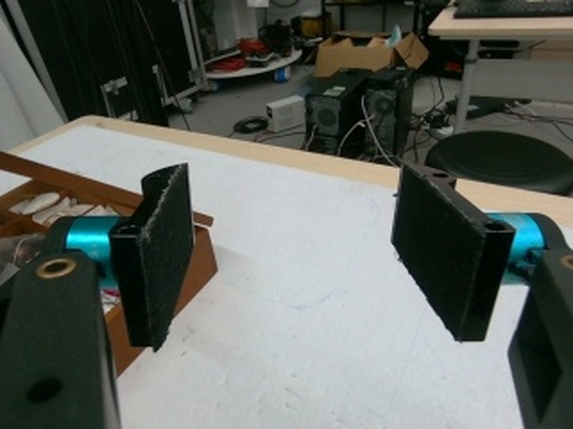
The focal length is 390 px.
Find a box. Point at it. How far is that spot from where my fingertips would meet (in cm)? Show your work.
Where the fingertips would meet: pixel (293, 236), depth ≈ 11.2 cm
Box: pixel (353, 49), depth ≈ 245.2 cm
Forward = object depth - fingertip depth = 245.2 - 11.2 = 234.0 cm
Right of the fingertips ≈ 56.3 cm
Down from the fingertips ≈ -104.9 cm
Distance = √(forward² + right² + down²) = √(234.0² + 56.3² + (-104.9)²) = 262.5 cm
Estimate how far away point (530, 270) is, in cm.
7.8
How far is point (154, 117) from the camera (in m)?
1.626
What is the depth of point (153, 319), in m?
0.078
